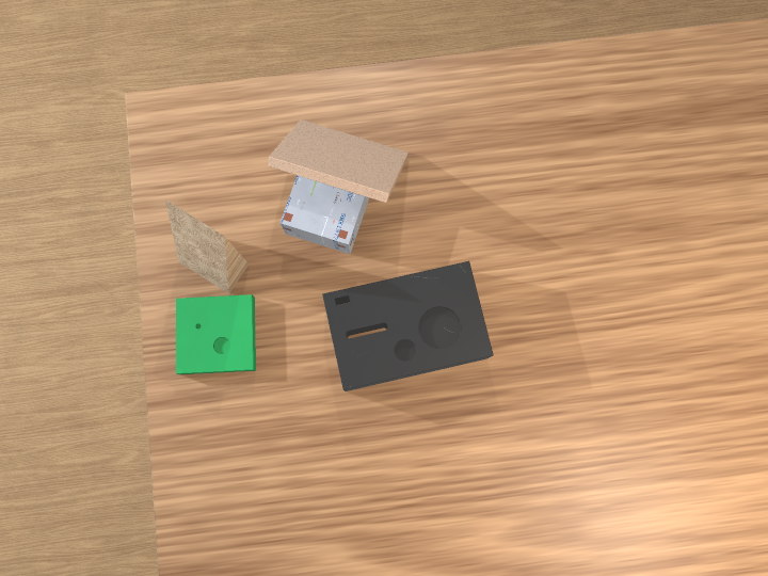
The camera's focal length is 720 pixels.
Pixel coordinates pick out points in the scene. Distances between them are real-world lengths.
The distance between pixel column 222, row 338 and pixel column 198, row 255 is 8.4 cm.
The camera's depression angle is 80°.
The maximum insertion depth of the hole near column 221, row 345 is 0.4 cm.
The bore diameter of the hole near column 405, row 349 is 2.0 cm.
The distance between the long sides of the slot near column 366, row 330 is 0.7 cm.
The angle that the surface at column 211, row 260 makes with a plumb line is 17°.
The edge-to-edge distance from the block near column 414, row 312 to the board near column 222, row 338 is 7.1 cm.
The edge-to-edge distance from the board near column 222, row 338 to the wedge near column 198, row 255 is 0.4 cm.
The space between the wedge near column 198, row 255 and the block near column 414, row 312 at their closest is 8.6 cm.
